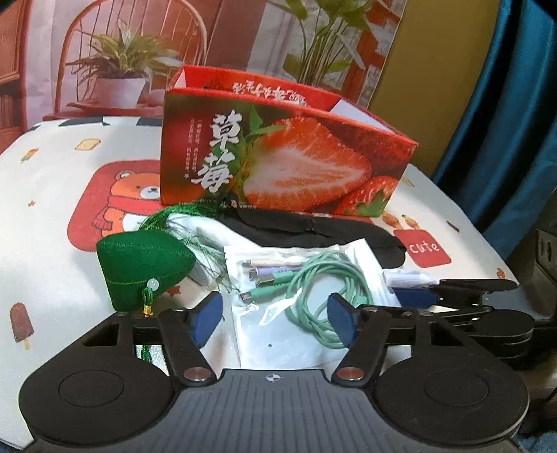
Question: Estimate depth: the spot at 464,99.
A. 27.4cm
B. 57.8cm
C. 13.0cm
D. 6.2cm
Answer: B

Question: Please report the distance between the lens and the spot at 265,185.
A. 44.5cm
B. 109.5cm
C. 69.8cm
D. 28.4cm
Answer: D

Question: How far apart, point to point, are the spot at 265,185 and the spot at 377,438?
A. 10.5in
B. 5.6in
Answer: A

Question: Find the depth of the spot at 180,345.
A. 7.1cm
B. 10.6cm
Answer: A

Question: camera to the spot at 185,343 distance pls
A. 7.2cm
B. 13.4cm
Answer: A

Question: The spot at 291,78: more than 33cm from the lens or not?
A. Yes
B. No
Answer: A

